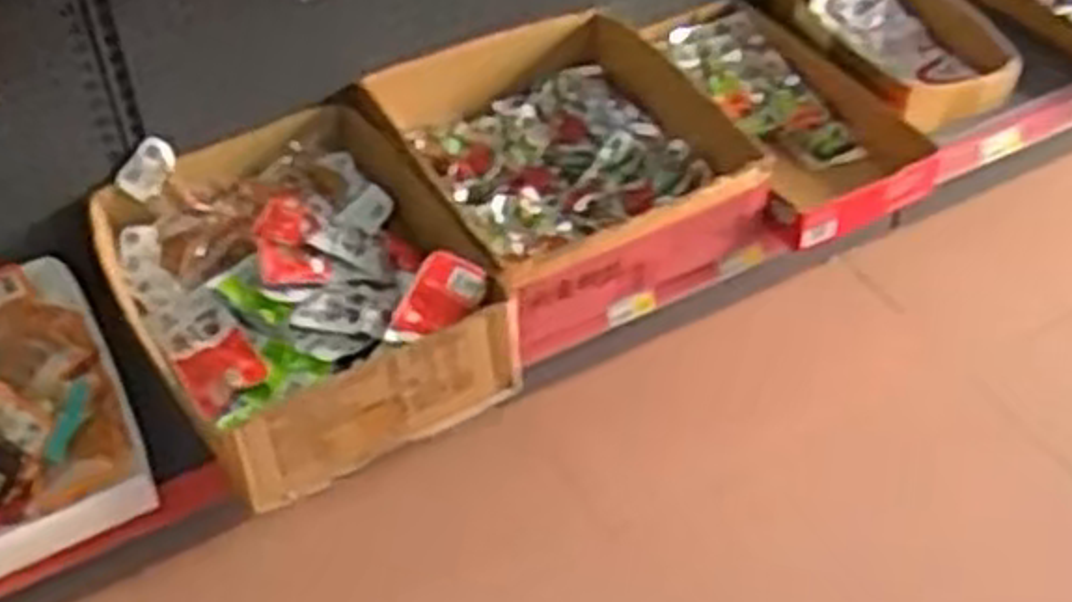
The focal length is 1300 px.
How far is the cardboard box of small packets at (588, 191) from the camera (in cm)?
150.2
